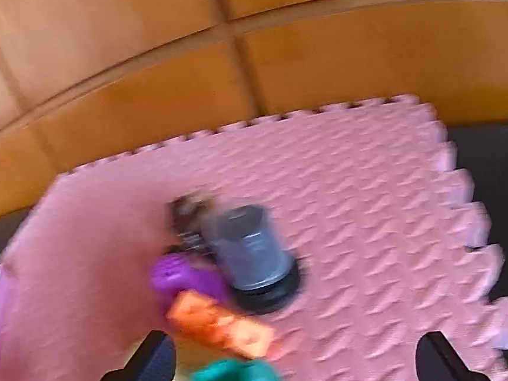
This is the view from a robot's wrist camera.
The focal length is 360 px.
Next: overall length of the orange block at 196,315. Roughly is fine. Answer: Probably 6 centimetres.
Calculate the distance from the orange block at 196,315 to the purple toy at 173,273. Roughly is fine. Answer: Somewhere around 4 centimetres.
